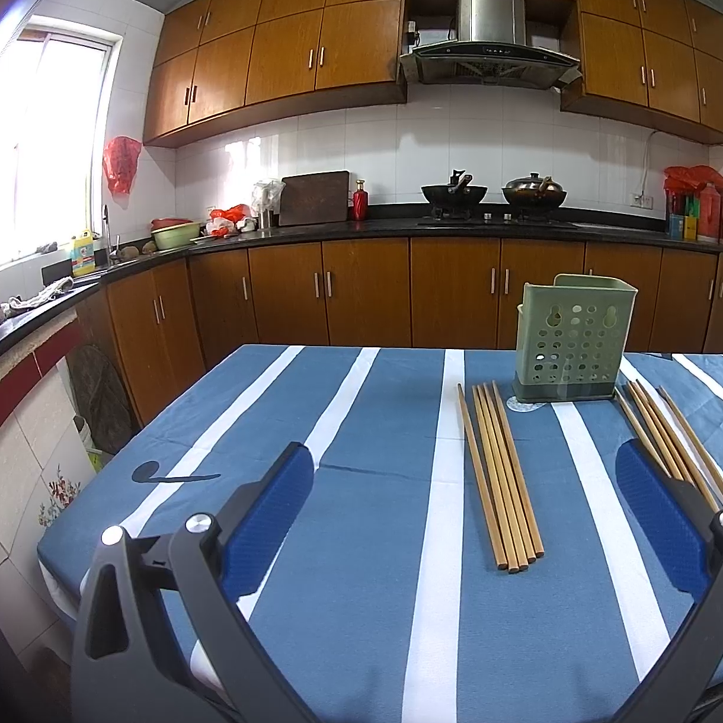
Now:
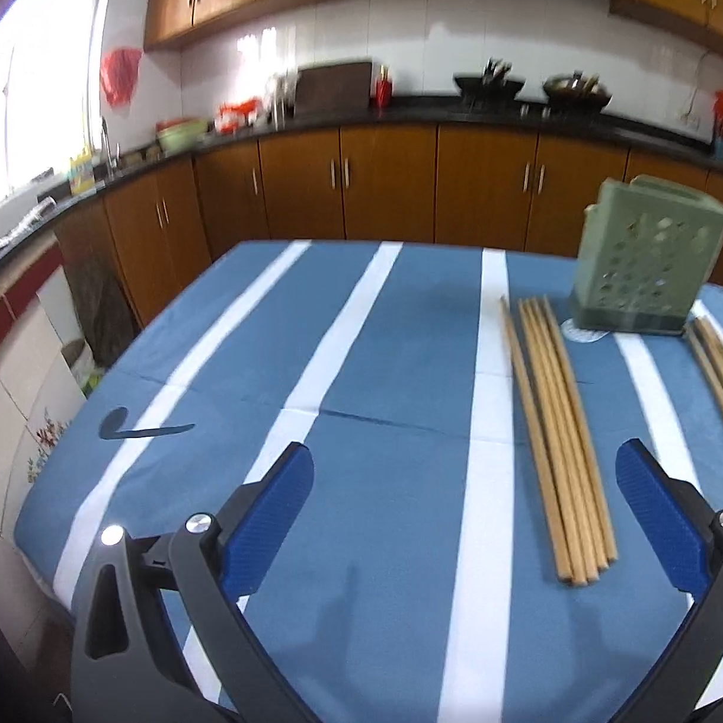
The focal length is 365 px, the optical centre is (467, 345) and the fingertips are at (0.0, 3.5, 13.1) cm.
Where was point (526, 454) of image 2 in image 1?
[473, 489]
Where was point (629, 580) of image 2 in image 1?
[554, 567]
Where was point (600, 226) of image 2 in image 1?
[526, 319]
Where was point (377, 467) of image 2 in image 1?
[362, 500]
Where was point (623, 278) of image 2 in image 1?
[551, 358]
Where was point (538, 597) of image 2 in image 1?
[482, 580]
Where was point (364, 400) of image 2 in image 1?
[353, 457]
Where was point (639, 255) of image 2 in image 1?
[561, 337]
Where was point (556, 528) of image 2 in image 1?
[495, 535]
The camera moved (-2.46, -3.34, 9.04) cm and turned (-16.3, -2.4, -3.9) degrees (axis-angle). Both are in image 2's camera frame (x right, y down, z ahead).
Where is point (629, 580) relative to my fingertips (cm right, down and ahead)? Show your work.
In image 1: (554, 567)
Lens distortion: too large to triangulate
Depth by eye ~ 15.1 cm
Right of the camera ~ 8.6 cm
Down from the camera ~ 12.6 cm
From the fingertips = (right, down, depth) - fingertips = (8.6, 12.6, 15.1) - (0.0, 3.5, 13.1) = (8.6, 9.1, 2.0) cm
Would closing now pinch that exact spot? no
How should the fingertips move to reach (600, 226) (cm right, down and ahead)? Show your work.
In image 1: (526, 319)
Lens distortion: too large to triangulate
Depth by eye ~ 27.7 cm
Right of the camera ~ 11.0 cm
Down from the camera ~ -9.9 cm
From the fingertips = (right, down, depth) - fingertips = (11.0, -9.9, 27.7) - (0.0, 3.5, 13.1) = (11.0, -13.4, 14.6) cm
Would closing now pinch that exact spot? no
